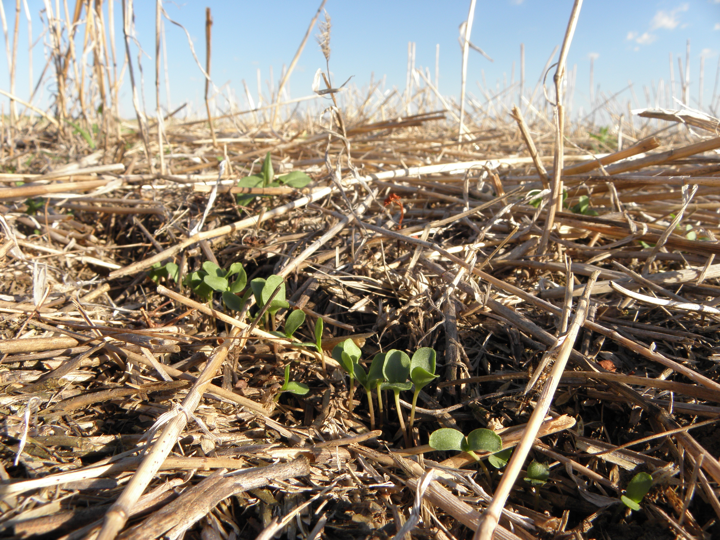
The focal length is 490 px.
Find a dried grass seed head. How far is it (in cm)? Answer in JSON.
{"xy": [325, 37], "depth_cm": 35.8}
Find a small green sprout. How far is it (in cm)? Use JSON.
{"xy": [397, 381], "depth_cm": 28.8}
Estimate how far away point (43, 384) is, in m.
0.305
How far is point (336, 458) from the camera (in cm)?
28.2
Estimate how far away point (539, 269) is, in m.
0.397
